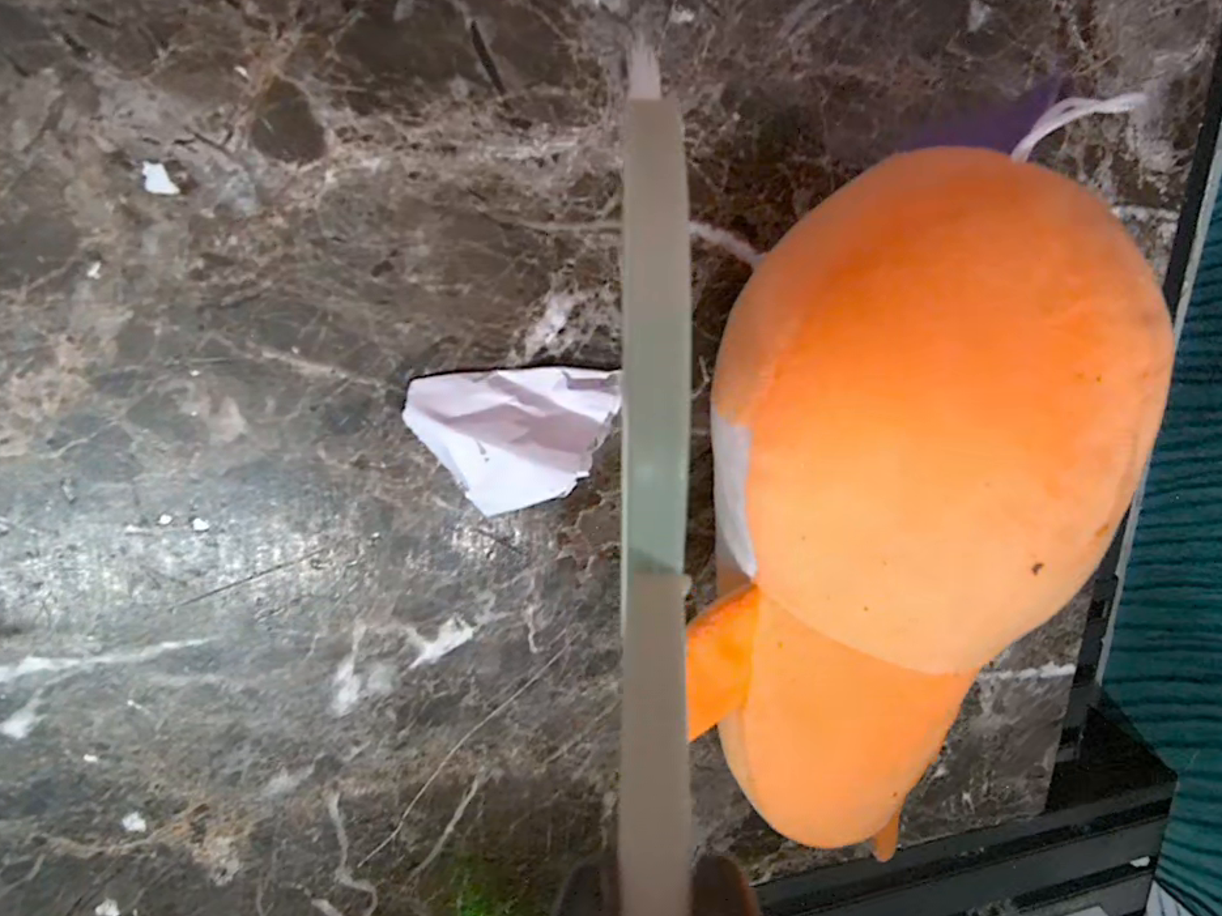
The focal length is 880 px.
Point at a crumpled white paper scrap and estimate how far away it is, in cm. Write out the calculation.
Pixel: (518, 434)
Edges: (510, 368), (514, 511)
Size in the image = √((514 − 510)² + (511 − 368)²) = 143 px
Actual size ≈ 3.8 cm
Distance from the camera = focal length × actual size ÷ size in the image = 880 × 3.8 ÷ 143 = 23.4 cm
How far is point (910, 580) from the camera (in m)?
0.191
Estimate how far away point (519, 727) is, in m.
0.270
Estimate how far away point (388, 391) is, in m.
0.229
